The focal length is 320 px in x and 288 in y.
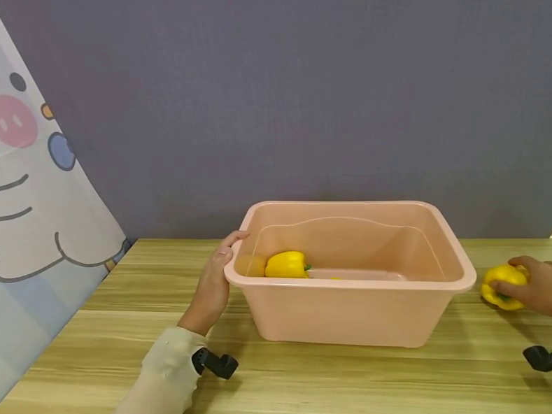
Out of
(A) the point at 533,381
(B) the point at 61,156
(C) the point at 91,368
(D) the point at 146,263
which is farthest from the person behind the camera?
(D) the point at 146,263

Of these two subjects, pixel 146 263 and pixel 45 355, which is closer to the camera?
pixel 45 355

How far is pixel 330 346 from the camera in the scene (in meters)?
0.483

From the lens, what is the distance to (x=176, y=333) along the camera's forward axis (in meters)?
0.397

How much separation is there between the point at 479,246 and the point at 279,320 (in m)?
0.487

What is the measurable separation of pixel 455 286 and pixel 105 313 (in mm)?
584

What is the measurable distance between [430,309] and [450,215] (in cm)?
32.6

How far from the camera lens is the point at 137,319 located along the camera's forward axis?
571 millimetres

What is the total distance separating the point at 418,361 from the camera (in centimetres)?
45.0

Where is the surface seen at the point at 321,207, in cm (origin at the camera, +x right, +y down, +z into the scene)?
(8.3, 0.1, 57.1)

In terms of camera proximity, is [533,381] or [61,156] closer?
[533,381]

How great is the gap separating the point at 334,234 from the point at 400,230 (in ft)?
0.390

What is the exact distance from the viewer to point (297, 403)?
1.353 feet

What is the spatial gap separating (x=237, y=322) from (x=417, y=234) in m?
0.358

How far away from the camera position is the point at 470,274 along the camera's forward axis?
1.217ft

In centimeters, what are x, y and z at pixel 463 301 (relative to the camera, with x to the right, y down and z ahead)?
(33.3, 18.6, 53.9)

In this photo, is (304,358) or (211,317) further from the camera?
(304,358)

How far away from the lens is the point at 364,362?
456mm

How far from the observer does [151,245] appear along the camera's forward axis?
780 mm

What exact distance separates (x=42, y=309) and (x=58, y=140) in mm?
328

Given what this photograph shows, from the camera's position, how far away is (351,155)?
58.7cm

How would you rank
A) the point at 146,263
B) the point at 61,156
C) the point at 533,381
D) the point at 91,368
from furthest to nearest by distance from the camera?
the point at 146,263
the point at 61,156
the point at 91,368
the point at 533,381

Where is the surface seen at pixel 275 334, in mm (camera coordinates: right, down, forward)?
(0, 221, 486)
